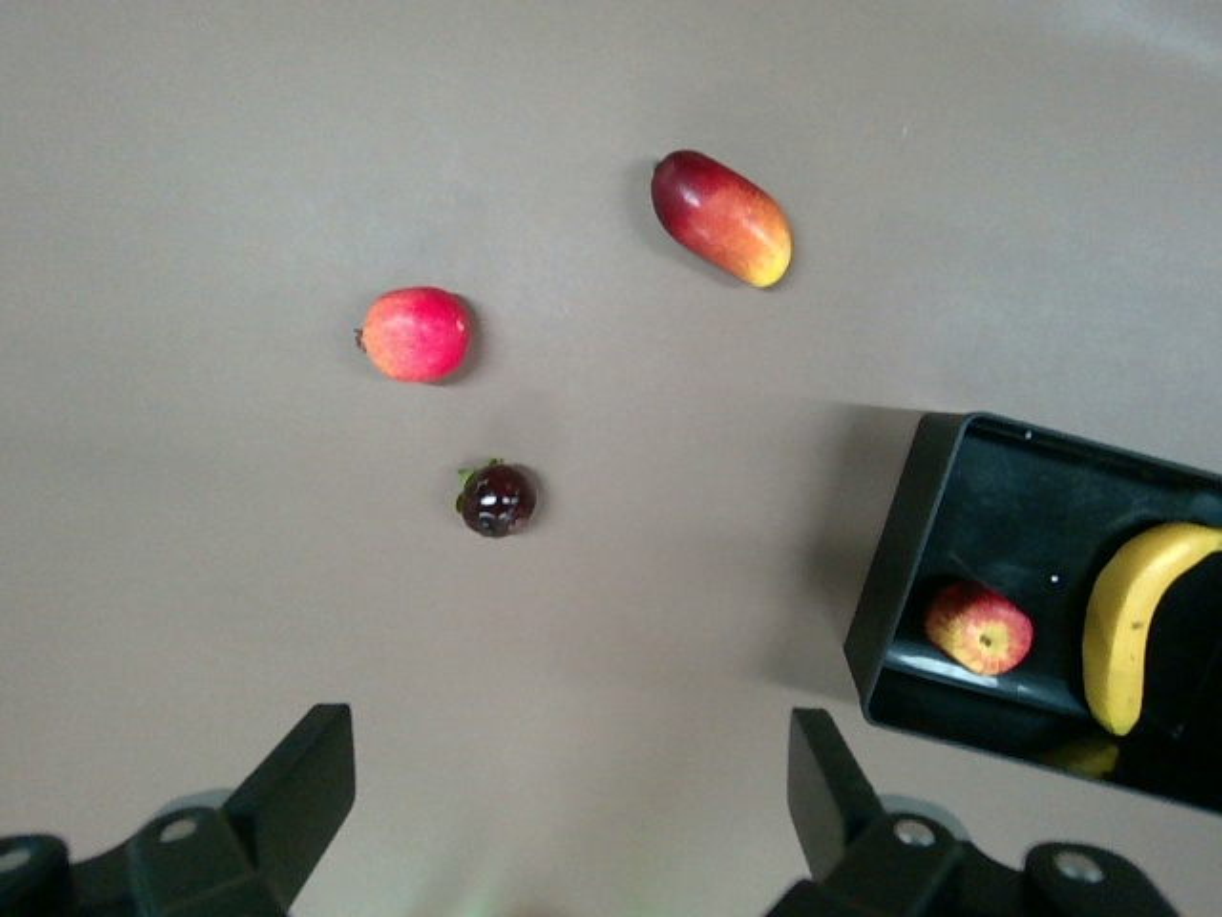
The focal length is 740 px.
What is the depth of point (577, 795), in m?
0.68
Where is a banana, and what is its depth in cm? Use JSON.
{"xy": [1135, 625], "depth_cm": 58.6}
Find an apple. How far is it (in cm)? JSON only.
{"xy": [982, 629], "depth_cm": 56.7}
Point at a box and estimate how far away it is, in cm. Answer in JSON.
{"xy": [896, 574], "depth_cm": 55.0}
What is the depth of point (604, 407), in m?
0.61
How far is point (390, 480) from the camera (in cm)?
63.6
